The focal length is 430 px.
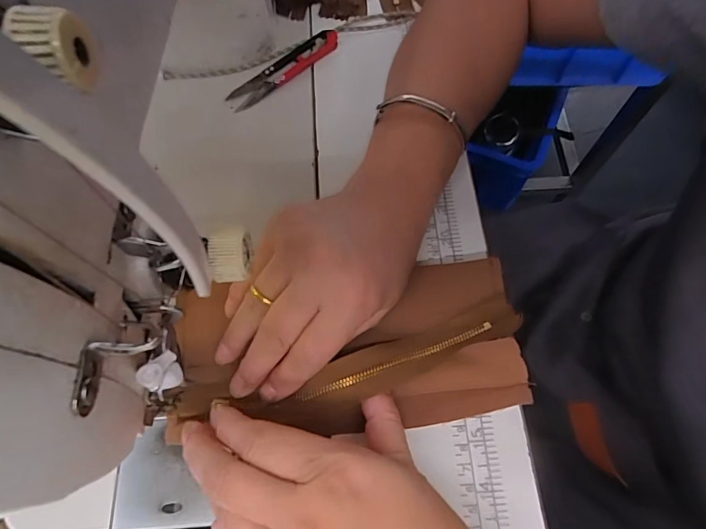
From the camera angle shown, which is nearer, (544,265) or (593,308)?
(593,308)

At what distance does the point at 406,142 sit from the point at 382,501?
192mm

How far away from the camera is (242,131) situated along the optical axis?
0.331 meters

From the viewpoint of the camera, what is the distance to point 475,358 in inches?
9.86

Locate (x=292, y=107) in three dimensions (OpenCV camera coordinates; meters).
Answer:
(-0.048, -0.124, 0.342)

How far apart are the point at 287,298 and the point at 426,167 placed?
0.377ft

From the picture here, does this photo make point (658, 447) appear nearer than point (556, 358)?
Yes

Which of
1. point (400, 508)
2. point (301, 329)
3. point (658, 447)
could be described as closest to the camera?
point (400, 508)

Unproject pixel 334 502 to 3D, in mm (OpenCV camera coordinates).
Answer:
(-8, 100, 181)

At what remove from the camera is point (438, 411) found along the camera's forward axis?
0.808 feet

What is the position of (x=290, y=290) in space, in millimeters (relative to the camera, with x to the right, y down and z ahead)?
(-33, 13, 224)

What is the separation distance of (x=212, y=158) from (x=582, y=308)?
0.348 m

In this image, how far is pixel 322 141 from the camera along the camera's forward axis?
0.332m

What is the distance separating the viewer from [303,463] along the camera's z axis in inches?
7.51

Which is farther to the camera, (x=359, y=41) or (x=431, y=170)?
(x=359, y=41)

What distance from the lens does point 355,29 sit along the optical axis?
37.1 centimetres

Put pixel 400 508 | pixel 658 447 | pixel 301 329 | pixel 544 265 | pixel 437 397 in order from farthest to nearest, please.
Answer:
pixel 544 265 > pixel 658 447 > pixel 437 397 > pixel 301 329 > pixel 400 508

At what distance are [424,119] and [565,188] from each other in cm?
86.9

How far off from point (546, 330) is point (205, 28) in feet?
1.253

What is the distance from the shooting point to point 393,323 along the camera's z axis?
27.1cm

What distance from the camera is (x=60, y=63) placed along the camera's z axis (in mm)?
74

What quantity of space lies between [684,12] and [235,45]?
0.966ft

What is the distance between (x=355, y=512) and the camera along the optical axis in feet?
0.593
